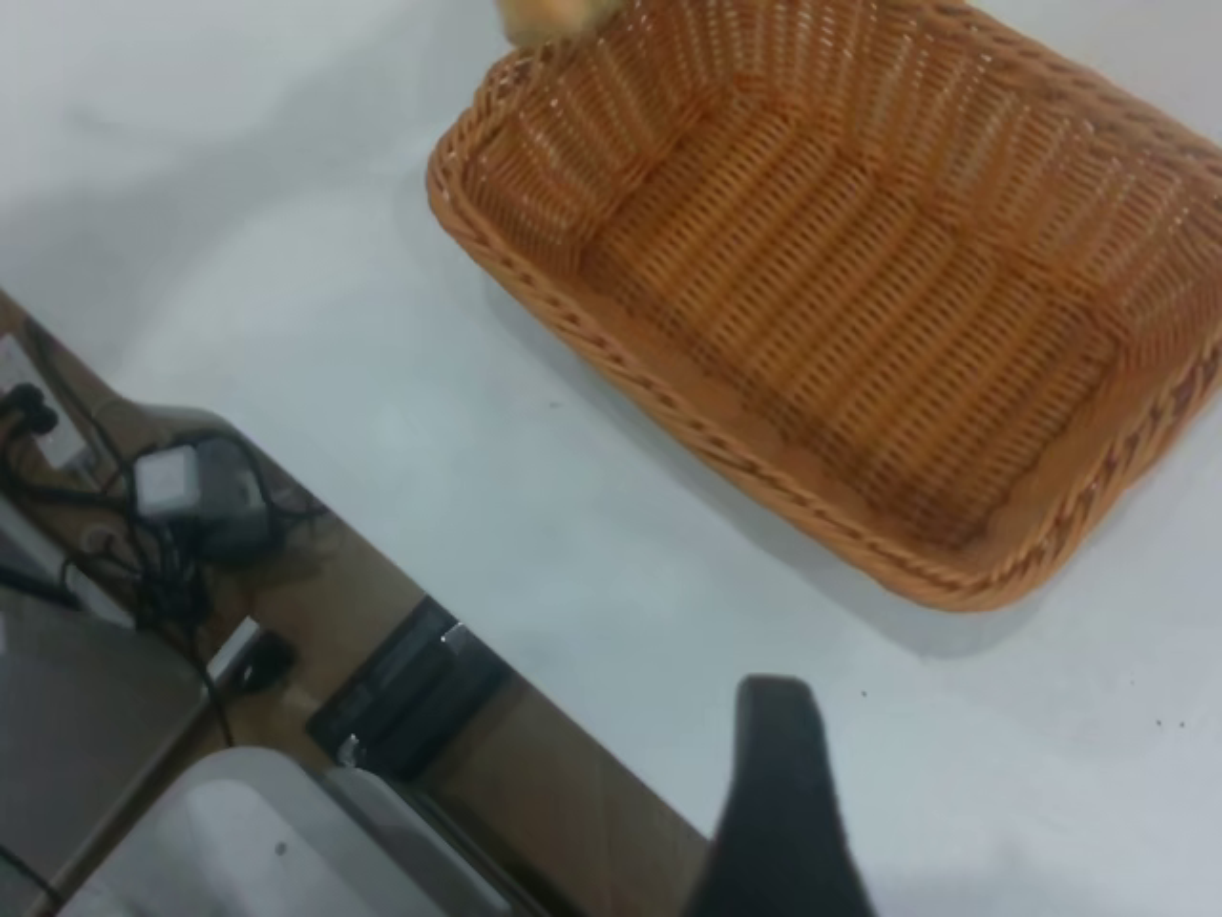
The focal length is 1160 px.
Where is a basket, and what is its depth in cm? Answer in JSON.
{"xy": [892, 258], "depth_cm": 51.2}
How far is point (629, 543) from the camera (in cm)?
50.6
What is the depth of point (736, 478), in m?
0.416
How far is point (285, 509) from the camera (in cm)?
153.8
